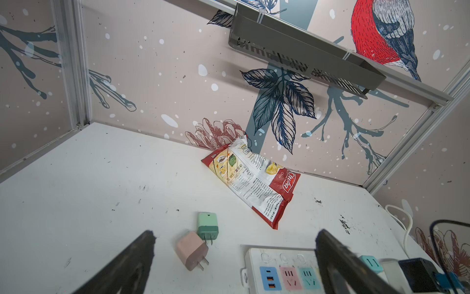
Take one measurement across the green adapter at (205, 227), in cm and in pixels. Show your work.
Actual size ≈ 4.4 cm
Opposite edges: (196, 227), (218, 228)
Size in pixels = sqrt((218 - 196)^2 + (228 - 227)^2) = 22 px
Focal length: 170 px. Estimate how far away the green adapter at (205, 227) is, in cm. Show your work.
Distance from the camera = focal length * actual size / size in pixels = 170 * 4.4 / 22 = 34.0 cm
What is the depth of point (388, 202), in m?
0.710
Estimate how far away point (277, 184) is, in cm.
46.6
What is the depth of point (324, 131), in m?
0.665
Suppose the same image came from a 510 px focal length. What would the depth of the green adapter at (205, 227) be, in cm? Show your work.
Distance from the camera = focal length * actual size / size in pixels = 510 * 4.4 / 22 = 102.0 cm
